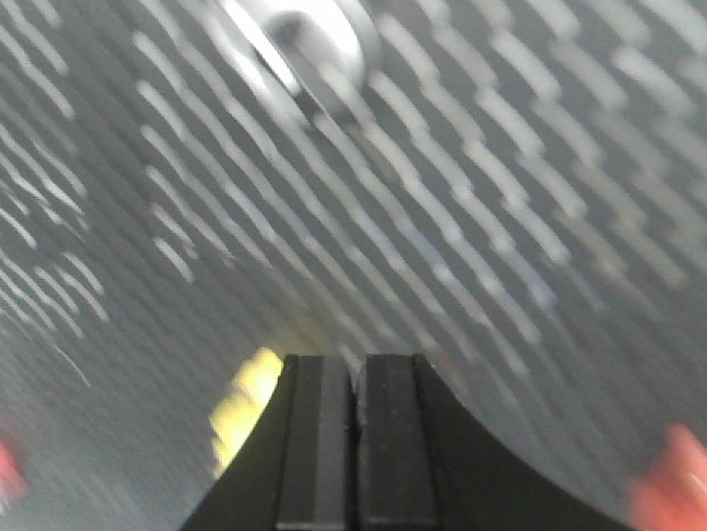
closer to camera: the silver toggle switch at (298, 45) or the spot at pixel (287, 201)?
the silver toggle switch at (298, 45)
The silver toggle switch at (298, 45) to the spot at pixel (404, 284), how far?
0.092 m
Compare the spot at pixel (104, 44) with the spot at pixel (350, 472): which one is closer to the camera?
the spot at pixel (350, 472)
So how far is the spot at pixel (104, 70) from the spot at pixel (310, 349)?
0.134 m
Of the spot at pixel (310, 349) and the spot at pixel (70, 495), which has the smaller depth?
the spot at pixel (310, 349)
Report the depth value at the spot at pixel (404, 284).
0.212 m
